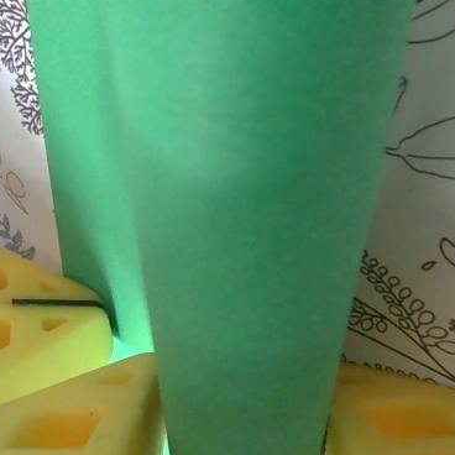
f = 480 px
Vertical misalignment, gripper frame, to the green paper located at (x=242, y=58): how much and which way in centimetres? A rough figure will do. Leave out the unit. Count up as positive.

+6

